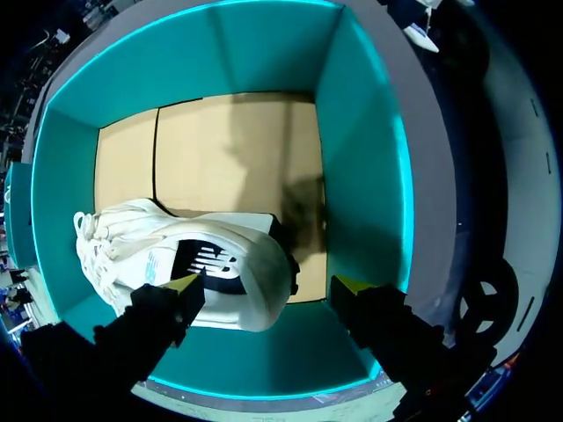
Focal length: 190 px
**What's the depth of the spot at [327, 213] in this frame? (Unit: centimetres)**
~21.0 centimetres

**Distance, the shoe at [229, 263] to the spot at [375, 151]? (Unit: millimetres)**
~157 millimetres

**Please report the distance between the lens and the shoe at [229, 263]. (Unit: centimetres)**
~17.3 centimetres

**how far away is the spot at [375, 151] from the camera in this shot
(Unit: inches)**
~4.0 inches

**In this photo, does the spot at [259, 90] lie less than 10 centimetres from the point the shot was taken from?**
no

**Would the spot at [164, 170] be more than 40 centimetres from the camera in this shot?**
no

